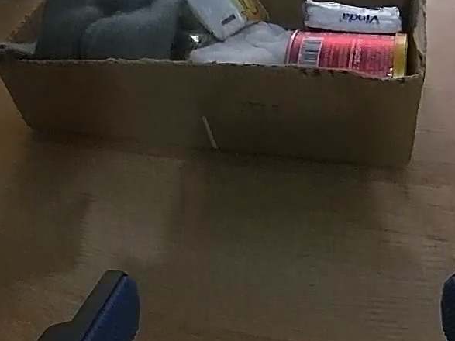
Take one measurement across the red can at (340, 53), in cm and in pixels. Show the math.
Physical size ≈ 5.9 cm
Endpoints: (287, 53), (406, 55)
Apparent size = √((406 − 287)² + (55 − 53)²) = 119 px
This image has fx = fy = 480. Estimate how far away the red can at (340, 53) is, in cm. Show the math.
Distance = focal length × physical size / apparent size = 480 × 5.9 / 119 = 23.8 cm
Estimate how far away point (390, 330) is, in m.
0.190
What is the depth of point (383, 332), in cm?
19.0
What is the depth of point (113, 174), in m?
0.264
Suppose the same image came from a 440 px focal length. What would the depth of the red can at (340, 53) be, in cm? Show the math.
Distance = focal length × physical size / apparent size = 440 × 5.9 / 119 = 21.8 cm
